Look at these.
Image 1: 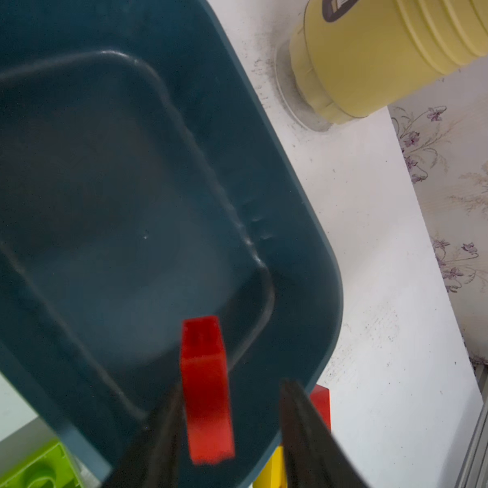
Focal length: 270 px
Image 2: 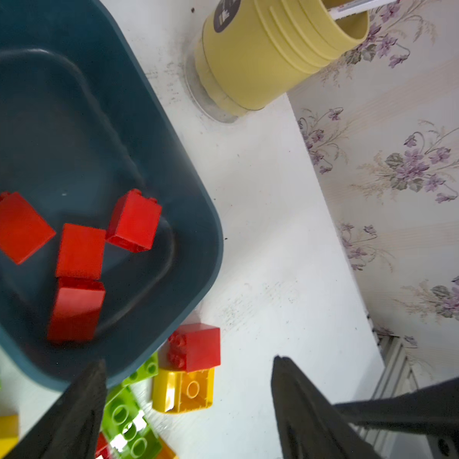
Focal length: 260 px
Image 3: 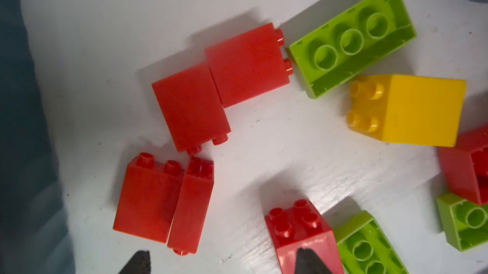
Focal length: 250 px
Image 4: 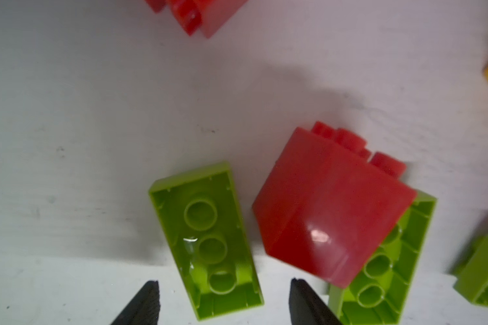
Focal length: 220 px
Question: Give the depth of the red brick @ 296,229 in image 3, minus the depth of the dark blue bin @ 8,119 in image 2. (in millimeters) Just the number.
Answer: -59

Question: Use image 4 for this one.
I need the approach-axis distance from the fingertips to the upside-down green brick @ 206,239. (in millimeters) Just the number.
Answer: 8

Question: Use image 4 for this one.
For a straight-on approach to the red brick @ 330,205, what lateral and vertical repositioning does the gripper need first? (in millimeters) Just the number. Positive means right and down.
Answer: +32, -49

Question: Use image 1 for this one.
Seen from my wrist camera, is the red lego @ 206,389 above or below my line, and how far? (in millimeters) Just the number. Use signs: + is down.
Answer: -5

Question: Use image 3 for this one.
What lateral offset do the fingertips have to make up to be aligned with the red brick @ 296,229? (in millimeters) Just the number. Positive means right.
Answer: +41

